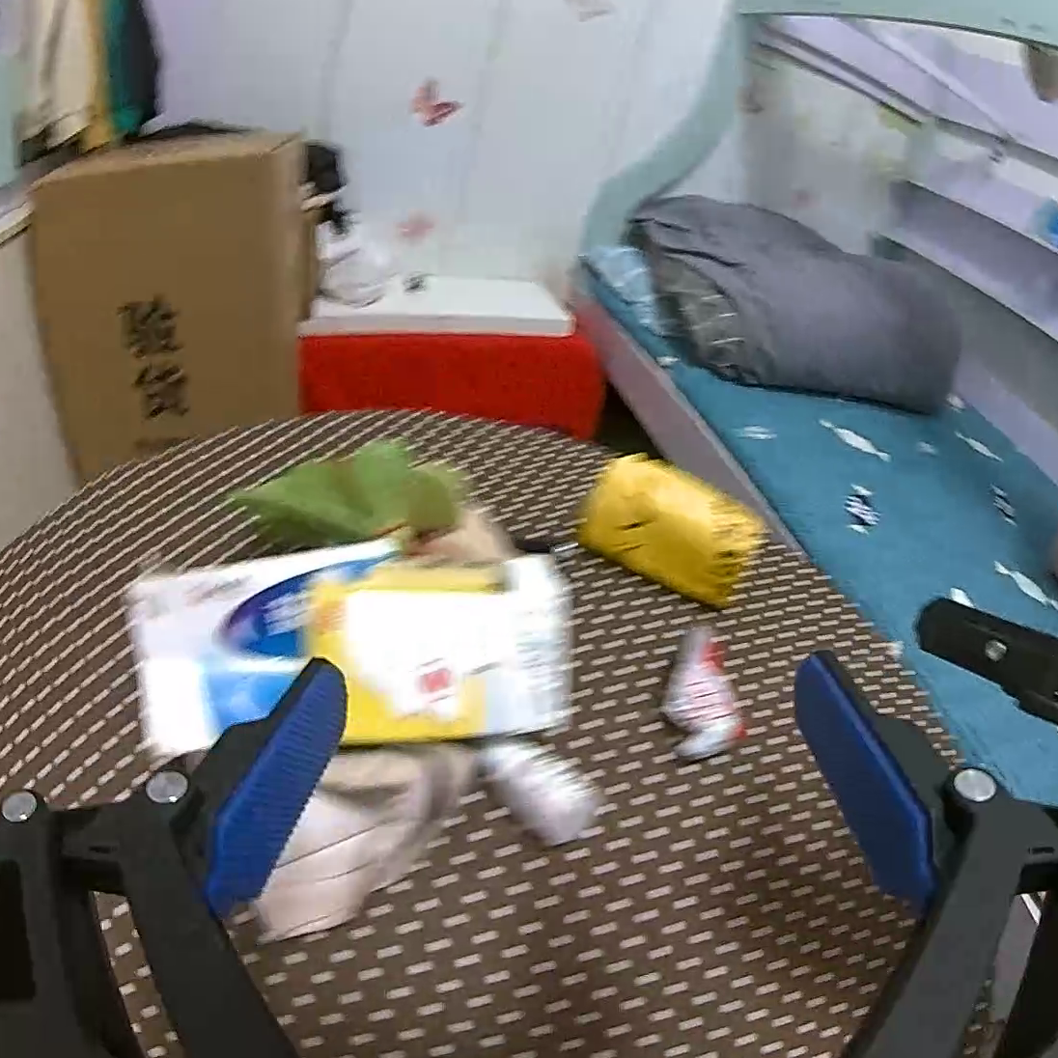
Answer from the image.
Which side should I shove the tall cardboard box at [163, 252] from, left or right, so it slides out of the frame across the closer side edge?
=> Right
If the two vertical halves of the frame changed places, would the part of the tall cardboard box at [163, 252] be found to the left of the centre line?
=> No
